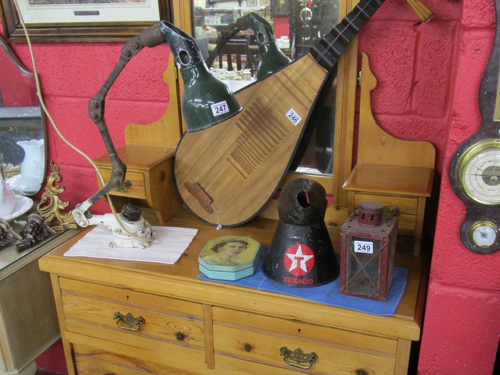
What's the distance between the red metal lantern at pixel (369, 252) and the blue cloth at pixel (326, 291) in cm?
16 centimeters
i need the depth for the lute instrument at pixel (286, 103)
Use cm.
180 centimeters
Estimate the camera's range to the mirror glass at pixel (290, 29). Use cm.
178 centimeters
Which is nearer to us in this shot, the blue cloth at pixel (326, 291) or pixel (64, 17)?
the blue cloth at pixel (326, 291)
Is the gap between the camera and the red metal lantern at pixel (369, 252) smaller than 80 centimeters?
no
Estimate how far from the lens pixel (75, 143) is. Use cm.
227 centimeters
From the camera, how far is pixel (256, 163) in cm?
185 centimeters
